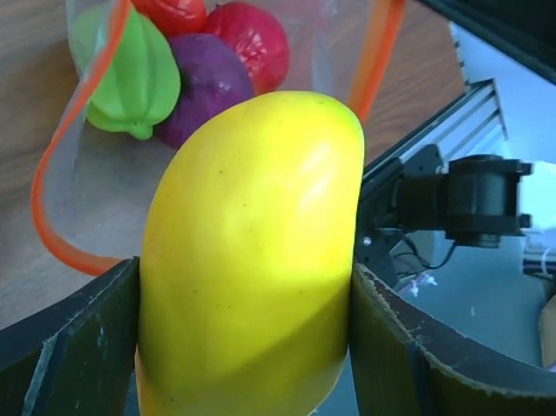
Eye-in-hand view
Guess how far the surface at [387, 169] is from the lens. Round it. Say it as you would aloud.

fifty-four centimetres

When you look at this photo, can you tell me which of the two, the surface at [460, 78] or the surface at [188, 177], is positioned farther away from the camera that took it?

the surface at [460, 78]

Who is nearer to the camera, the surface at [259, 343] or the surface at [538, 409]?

the surface at [538, 409]

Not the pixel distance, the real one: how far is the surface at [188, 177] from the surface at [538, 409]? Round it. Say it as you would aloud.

nine centimetres

